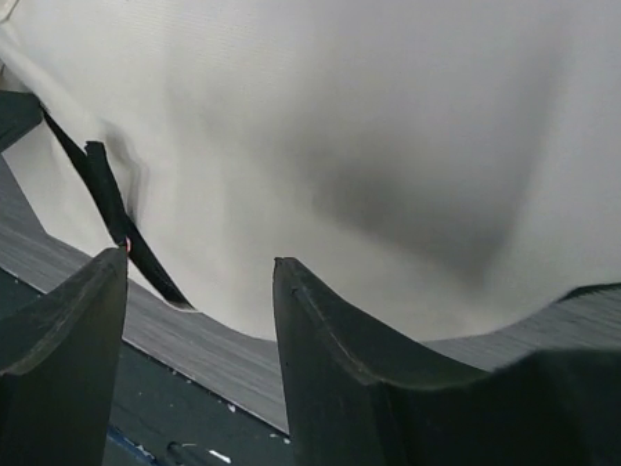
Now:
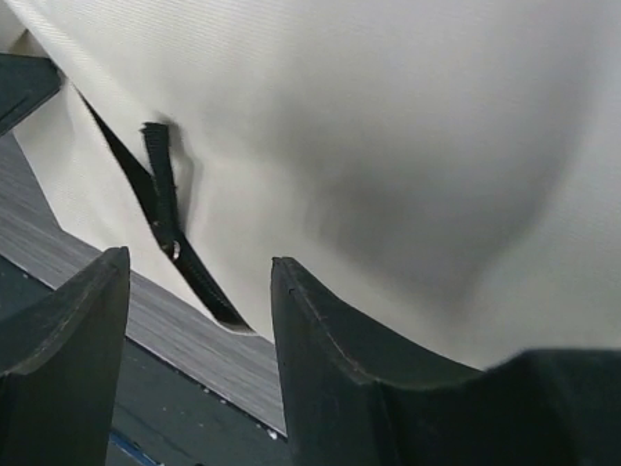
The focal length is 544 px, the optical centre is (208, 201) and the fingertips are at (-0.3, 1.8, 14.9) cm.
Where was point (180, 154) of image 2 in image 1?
[126, 165]
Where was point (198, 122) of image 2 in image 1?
[144, 137]
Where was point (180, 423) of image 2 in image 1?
[153, 405]
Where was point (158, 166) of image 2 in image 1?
[101, 176]
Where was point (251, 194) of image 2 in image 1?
[199, 192]
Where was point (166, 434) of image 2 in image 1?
[142, 417]
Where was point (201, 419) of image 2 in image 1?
[171, 400]
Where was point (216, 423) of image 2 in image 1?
[184, 402]
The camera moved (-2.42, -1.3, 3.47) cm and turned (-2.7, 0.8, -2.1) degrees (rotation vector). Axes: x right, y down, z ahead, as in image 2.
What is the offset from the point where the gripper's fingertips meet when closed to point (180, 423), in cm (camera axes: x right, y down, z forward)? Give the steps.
Match in image 1: (153, 405)
Lens distortion: small
Corrected for the turn = (153, 405) rotated by (2.7, -0.8, 2.1) degrees = (139, 374)
Shift in y = 374 - 423 = -49 px
Pixels from centre = 374 - 201 = 173 px
Depth = (focal length · move down - pixels from centre · move ahead) / shift = (544 · (-1.3) - 173 · 3.47) / (-49) = (-707.2 - 600.31) / (-49) = -1307.51 / (-49) = 26.7 cm
Right of the camera = (x - centre x) · depth / focal length = (180 - 208) · 26.7 / 544 = -1.4 cm
Down from the camera = (y - centre y) · depth / focal length = (423 - 201) · 26.7 / 544 = 10.9 cm
From the fingertips = (right, down, depth) - fingertips = (-1.4, 10.9, 26.7) - (-0.3, 1.8, 14.9) = (-1.1, 9.1, 11.8) cm
Between the fingers? no
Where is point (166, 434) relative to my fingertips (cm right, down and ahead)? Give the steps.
Match in image 1: (142, 417)
Lens distortion: small
Corrected for the turn = (142, 417) rotated by (2.7, -0.8, 2.1) degrees = (128, 386)
Shift in y = 386 - 434 = -48 px
Pixels from centre = 386 - 201 = 185 px
Depth = (focal length · move down - pixels from centre · move ahead) / shift = (544 · (-1.3) - 185 · 3.47) / (-48) = (-707.2 - 641.95) / (-48) = -1349.15 / (-48) = 28.1 cm
Right of the camera ≈ -2.2 cm
Down from the camera ≈ 12.2 cm
From the fingertips = (right, down, depth) - fingertips = (-2.2, 12.2, 28.1) - (-0.3, 1.8, 14.9) = (-1.9, 10.4, 13.2) cm
Between the fingers? no
